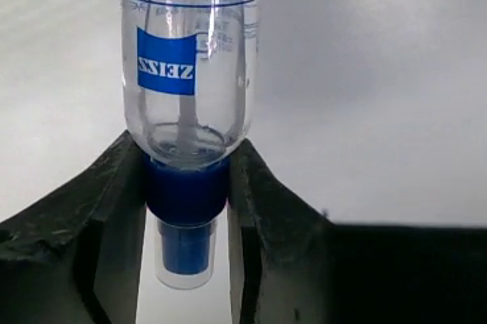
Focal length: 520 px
Distance of the small blue label from the lens?
A) 1 cm
B) 11 cm
C) 6 cm
D) 3 cm
B) 11 cm
